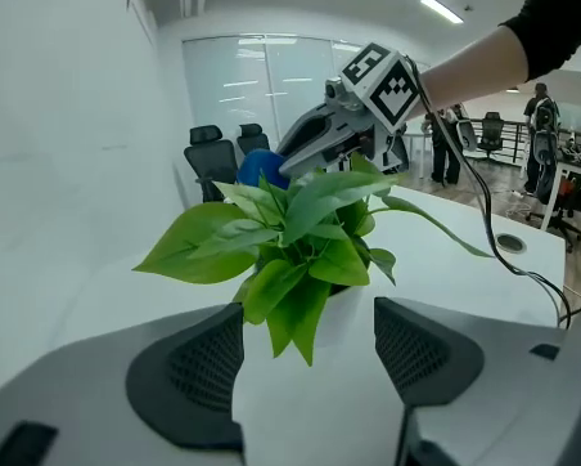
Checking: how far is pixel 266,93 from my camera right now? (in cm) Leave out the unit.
226.0
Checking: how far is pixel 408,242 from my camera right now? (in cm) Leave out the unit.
35.6
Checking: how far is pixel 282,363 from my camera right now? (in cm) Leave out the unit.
22.1
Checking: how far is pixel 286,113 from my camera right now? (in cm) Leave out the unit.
248.2
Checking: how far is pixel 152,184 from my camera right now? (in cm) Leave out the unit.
109.9
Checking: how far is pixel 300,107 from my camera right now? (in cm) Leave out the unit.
250.7
